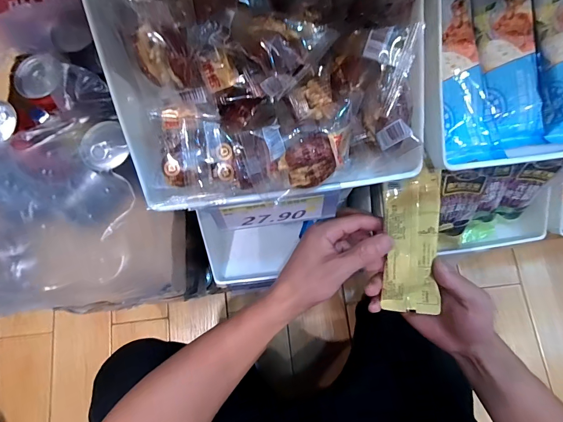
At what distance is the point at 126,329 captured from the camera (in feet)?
2.86

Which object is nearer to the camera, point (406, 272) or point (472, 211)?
point (406, 272)

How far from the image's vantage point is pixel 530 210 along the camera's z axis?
17.64 inches

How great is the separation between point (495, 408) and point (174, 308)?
2.339 feet

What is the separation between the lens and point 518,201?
42.5 cm

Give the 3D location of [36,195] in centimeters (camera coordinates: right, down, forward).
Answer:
(-24.4, -1.6, 34.0)

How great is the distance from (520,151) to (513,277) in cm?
77.4

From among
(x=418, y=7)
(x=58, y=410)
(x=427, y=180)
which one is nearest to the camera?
(x=418, y=7)

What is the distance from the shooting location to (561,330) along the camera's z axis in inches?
33.96

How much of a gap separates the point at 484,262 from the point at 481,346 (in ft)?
2.08

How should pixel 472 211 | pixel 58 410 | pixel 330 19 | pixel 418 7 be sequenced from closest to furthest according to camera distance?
1. pixel 418 7
2. pixel 330 19
3. pixel 472 211
4. pixel 58 410

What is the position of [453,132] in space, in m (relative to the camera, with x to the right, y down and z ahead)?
(0.136, -0.062, 0.269)

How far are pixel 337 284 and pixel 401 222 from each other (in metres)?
0.09

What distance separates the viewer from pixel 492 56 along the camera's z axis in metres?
0.28

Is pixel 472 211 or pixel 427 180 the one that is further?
pixel 472 211

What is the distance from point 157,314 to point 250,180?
77.6 centimetres

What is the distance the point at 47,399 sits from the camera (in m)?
0.85

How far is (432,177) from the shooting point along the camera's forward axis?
13.02 inches

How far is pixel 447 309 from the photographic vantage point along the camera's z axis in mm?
354

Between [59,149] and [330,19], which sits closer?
[330,19]

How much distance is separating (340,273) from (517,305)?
0.80m

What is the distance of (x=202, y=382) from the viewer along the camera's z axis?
0.34 meters

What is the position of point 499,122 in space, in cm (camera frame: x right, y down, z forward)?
(17.7, -7.2, 27.7)
